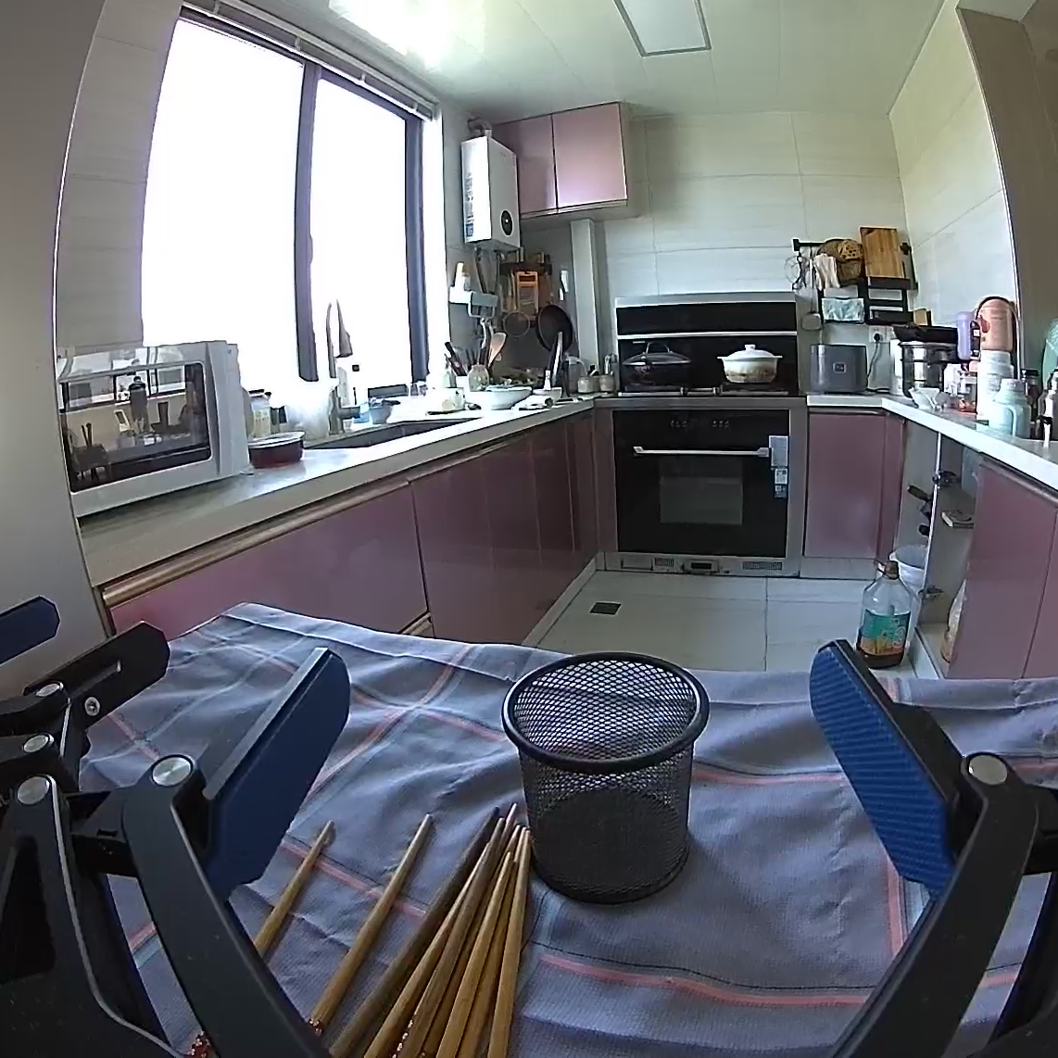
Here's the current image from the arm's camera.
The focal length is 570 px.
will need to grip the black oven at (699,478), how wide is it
around 0.75 m
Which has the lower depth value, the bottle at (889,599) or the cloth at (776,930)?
the cloth
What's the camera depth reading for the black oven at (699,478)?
around 2.37 m
